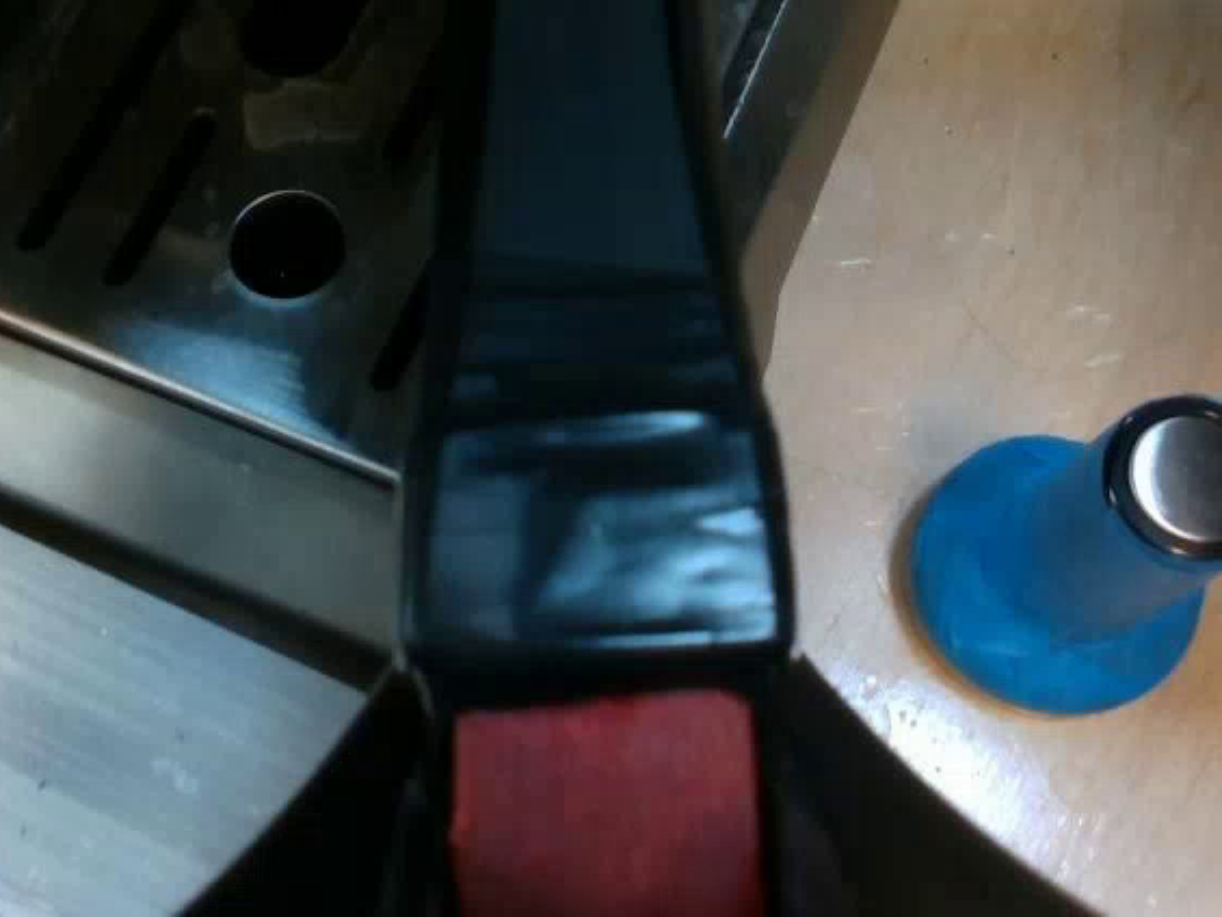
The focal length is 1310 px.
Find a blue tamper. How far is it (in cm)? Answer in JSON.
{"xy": [1065, 554], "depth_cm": 20.3}
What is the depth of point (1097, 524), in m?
0.19
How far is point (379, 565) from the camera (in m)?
0.20
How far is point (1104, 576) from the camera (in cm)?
19.6
